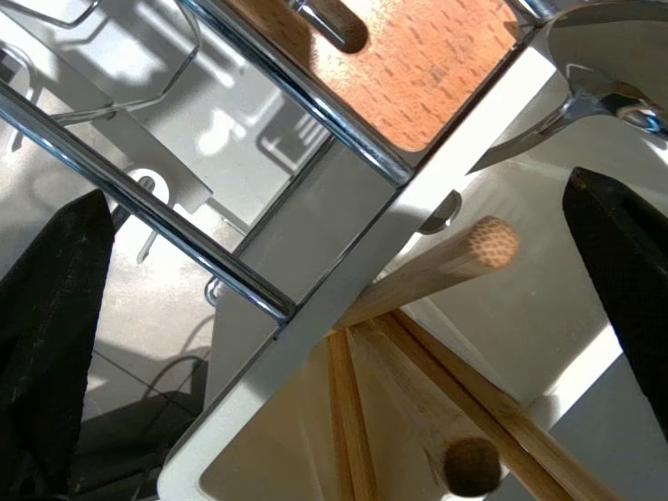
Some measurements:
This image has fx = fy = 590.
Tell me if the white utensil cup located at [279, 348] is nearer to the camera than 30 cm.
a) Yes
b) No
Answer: a
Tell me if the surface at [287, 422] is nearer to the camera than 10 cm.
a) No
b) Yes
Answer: a
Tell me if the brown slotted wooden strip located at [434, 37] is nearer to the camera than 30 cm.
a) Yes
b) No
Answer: a
